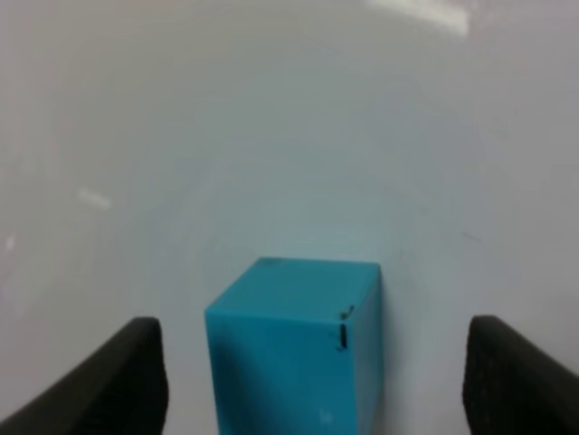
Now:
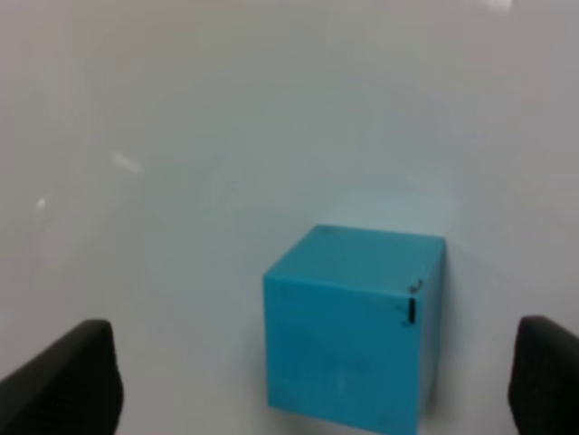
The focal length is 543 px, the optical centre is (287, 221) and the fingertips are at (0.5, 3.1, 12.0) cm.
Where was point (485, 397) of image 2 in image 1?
[427, 409]
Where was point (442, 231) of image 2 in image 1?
[377, 257]
